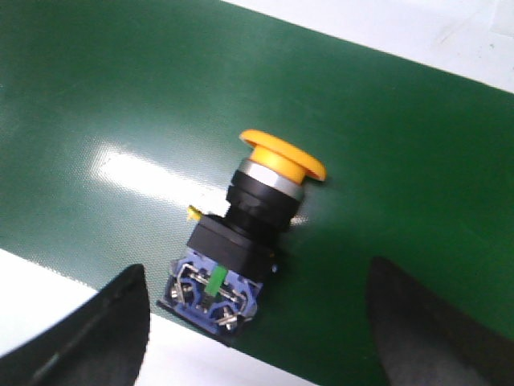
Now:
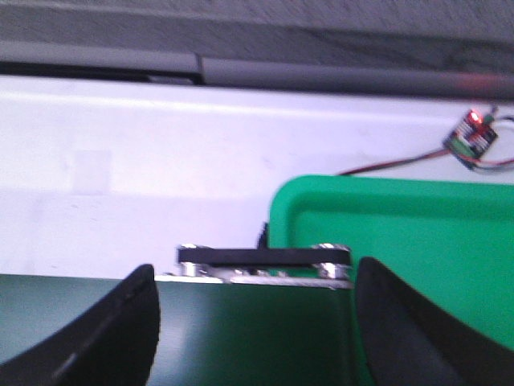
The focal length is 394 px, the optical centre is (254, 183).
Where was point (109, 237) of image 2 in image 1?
out of view
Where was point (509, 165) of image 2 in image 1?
out of view
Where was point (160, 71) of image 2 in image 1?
out of view
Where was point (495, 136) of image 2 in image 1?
out of view
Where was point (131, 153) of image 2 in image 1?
out of view
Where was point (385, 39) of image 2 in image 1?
out of view
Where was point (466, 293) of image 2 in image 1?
out of view
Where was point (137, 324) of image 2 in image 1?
on the gripper
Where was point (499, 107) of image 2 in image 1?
out of view
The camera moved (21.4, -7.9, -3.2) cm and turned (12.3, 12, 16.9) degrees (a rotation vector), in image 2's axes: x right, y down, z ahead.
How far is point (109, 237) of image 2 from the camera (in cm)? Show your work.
Match in image 1: out of view, so can't triangulate
Depth by eye ≈ 31.3 cm
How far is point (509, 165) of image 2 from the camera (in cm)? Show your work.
Match in image 1: out of view, so can't triangulate
Depth by eye ≈ 35.3 cm
